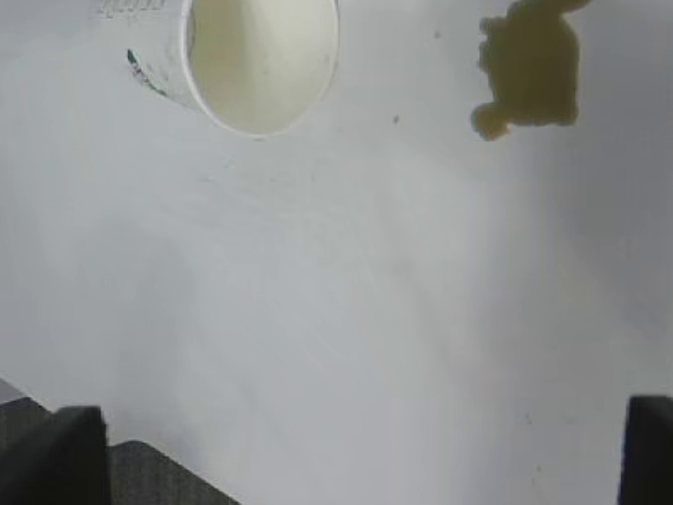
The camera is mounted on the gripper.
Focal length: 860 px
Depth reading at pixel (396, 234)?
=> 39.2 cm
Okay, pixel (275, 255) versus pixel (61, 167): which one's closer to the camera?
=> Pixel (275, 255)
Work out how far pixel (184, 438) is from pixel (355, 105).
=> 22.6 cm
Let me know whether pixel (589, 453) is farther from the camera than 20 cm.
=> Yes
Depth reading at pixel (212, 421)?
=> 48.5 cm
